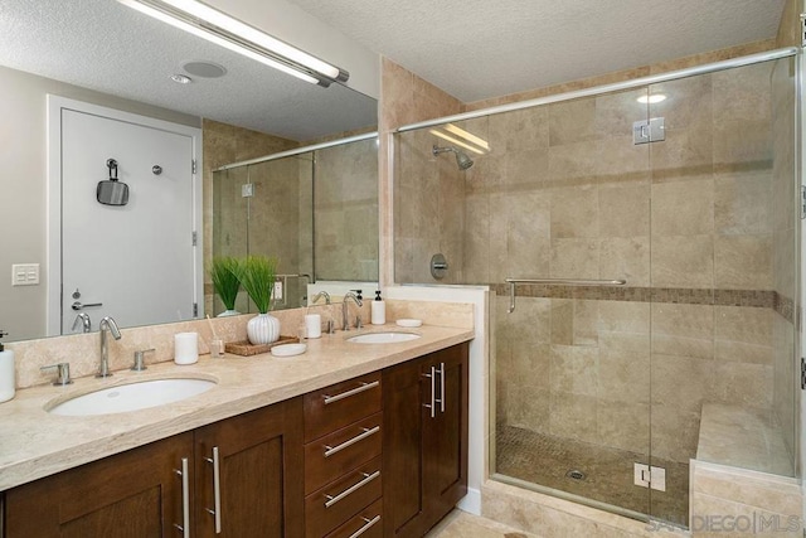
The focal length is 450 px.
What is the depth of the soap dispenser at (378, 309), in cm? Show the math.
Edge pixels: (378, 289), (378, 325)
Real span ≈ 20.0 cm
Span in the image = 325 - 289 = 36 px
Distance = focal length * real span / span in the image = 450 * 20.0 / 36 = 250.0 cm
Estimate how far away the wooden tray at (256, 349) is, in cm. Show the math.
Edge pixels: (224, 350), (299, 341)
Real span ≈ 29.4 cm
Span in the image = sqrt((299 - 224)^2 + (350 - 341)^2) = 76 px
Distance = focal length * real span / span in the image = 450 * 29.4 / 76 = 174.1 cm
